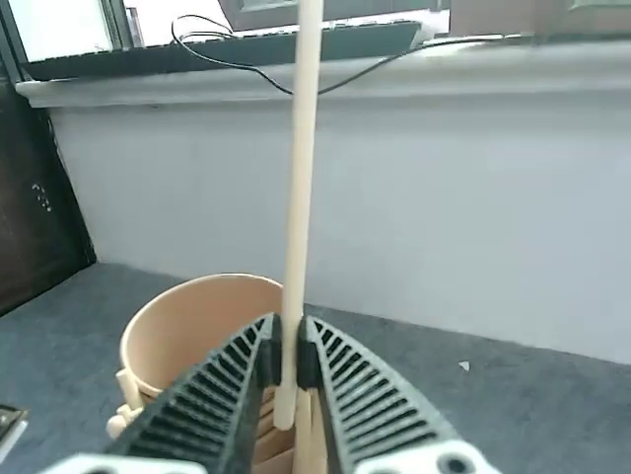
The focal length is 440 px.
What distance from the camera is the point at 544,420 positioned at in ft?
1.154

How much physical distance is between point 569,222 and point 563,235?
0.042 feet

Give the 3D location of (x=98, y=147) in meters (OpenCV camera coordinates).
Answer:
(-0.340, -0.133, 0.663)

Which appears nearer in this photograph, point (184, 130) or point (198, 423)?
point (198, 423)

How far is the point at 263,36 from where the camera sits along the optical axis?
443 mm

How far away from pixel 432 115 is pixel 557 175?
0.118 meters

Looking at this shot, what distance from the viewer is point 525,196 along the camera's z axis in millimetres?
394

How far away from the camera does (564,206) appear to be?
0.382 meters

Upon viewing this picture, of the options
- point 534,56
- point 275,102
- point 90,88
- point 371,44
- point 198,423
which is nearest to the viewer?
point 198,423

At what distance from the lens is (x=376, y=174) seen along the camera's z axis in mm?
458

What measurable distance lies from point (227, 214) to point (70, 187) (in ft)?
0.956

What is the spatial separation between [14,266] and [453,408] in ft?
2.035

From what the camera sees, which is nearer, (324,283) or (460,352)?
(460,352)

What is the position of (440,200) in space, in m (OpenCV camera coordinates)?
(0.111, -0.036, 0.435)

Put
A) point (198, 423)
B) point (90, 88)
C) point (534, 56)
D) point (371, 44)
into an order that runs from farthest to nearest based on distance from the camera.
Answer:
point (90, 88)
point (371, 44)
point (534, 56)
point (198, 423)

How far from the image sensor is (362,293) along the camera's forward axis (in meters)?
0.529

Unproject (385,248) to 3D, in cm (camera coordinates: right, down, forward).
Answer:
(6.4, 1.2, 48.9)

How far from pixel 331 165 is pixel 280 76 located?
104 millimetres

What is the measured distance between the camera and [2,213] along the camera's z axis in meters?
0.616

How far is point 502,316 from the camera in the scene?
1.473 feet

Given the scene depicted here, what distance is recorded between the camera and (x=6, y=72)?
23.45 inches

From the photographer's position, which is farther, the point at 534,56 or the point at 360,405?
the point at 534,56

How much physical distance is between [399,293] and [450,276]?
0.065 meters
